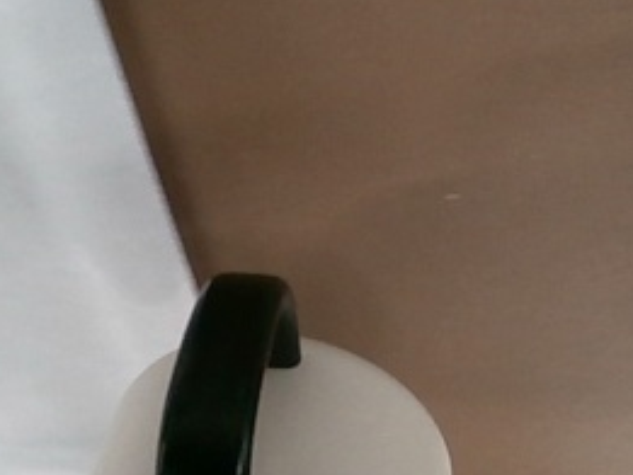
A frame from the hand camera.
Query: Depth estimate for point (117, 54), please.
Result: Estimated at 0.249 m.
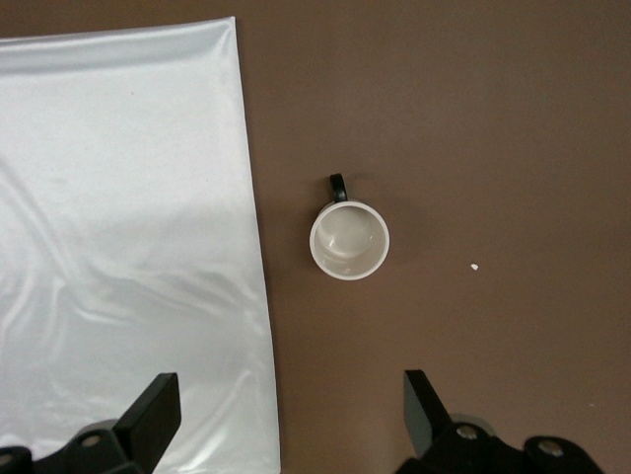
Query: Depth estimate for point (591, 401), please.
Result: Estimated at 0.589 m.
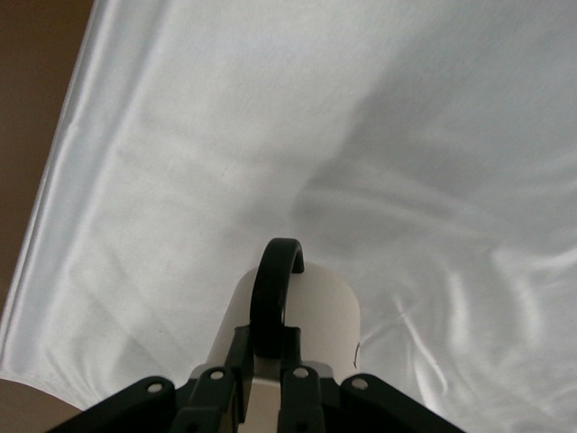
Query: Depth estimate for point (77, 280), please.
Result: Estimated at 0.387 m.
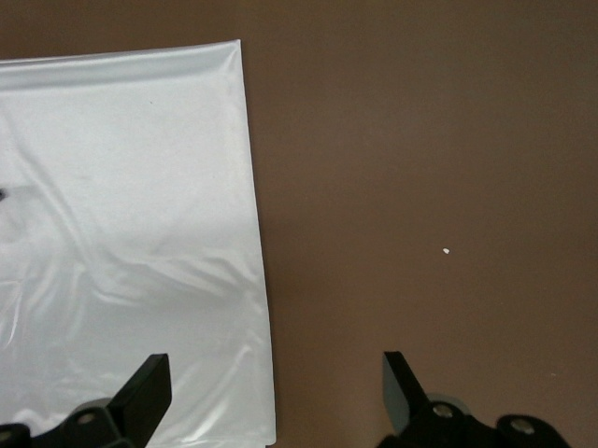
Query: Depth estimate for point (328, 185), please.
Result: Estimated at 0.582 m.
